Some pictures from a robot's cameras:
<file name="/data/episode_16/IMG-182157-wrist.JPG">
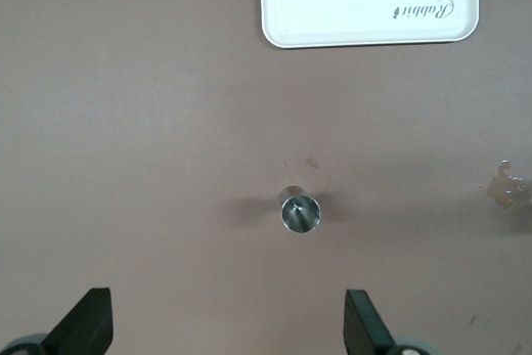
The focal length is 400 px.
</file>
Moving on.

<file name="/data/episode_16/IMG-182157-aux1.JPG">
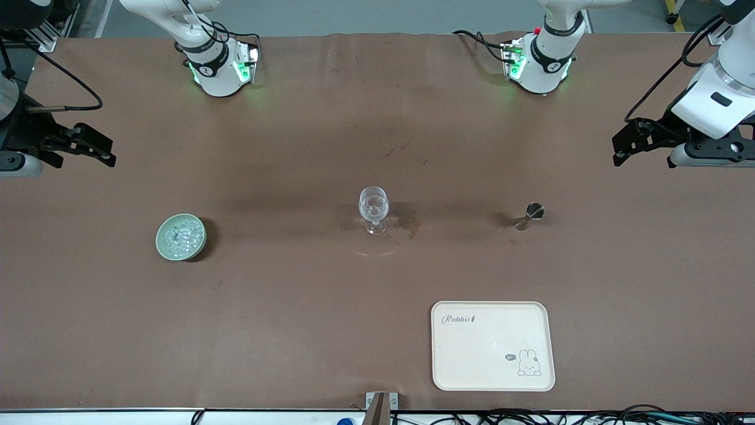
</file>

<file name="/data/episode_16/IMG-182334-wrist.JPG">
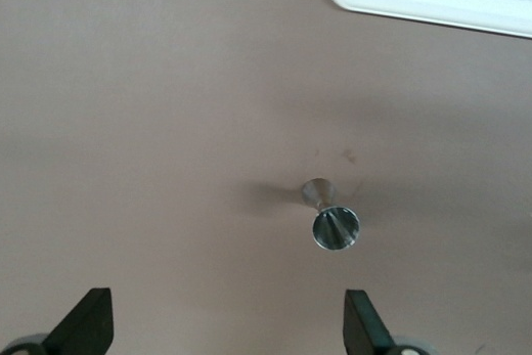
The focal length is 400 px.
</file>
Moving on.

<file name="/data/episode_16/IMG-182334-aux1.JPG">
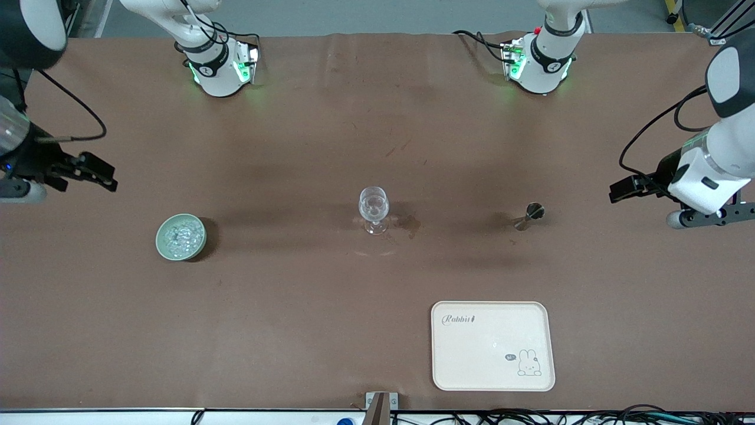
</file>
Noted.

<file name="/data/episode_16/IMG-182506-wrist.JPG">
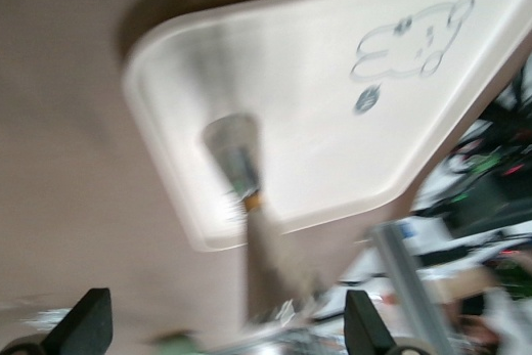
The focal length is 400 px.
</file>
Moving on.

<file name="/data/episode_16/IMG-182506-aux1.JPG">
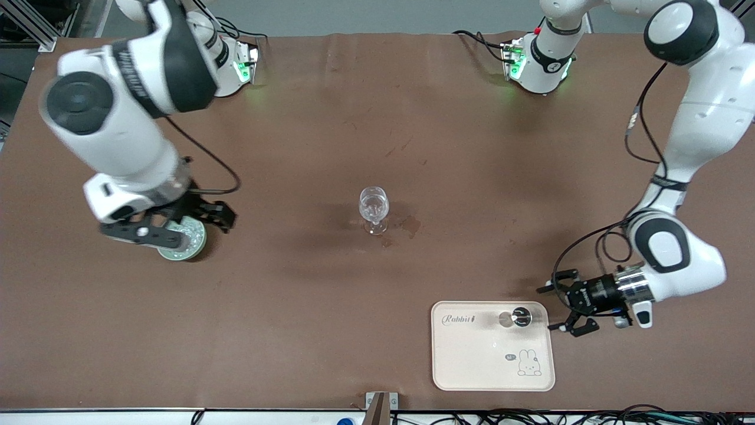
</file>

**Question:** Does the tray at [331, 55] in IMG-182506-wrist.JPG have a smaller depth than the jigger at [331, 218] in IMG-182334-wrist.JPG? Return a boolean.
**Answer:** True

